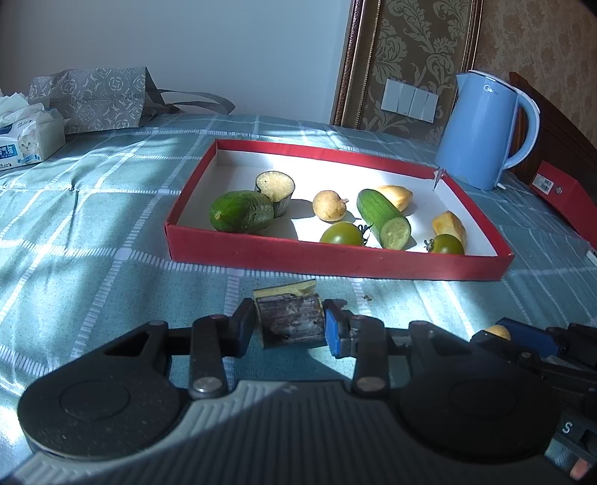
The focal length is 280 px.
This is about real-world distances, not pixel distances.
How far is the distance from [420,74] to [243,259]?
74.3 cm

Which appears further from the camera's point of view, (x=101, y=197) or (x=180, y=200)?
(x=101, y=197)

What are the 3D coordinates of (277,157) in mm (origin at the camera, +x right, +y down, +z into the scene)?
(-15, -99, 338)

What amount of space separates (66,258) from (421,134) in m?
0.855

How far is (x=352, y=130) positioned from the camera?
0.612m

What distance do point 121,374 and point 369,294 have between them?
0.576 feet

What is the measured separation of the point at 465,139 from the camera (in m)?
0.446

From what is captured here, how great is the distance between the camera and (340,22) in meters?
0.544

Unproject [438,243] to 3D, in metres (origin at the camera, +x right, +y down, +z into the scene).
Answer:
(0.129, 0.006, 0.218)

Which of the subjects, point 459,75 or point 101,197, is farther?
point 459,75

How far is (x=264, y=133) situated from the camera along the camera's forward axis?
1.574 feet

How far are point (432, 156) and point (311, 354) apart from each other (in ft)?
1.890

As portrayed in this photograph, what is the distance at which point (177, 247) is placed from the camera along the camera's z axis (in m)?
0.187

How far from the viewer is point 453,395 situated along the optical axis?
49 millimetres

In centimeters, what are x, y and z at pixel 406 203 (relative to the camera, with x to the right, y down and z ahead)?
(13.1, -3.7, 29.3)

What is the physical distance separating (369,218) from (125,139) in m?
0.408

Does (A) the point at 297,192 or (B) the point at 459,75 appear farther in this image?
(B) the point at 459,75

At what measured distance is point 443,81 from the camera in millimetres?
626

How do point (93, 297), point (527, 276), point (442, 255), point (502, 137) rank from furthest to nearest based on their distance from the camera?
point (502, 137) → point (527, 276) → point (442, 255) → point (93, 297)

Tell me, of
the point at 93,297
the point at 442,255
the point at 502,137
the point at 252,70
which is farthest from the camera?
the point at 252,70

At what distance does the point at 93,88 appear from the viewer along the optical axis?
1.208 feet

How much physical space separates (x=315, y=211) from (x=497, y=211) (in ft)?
1.190

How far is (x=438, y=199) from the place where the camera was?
0.348 m
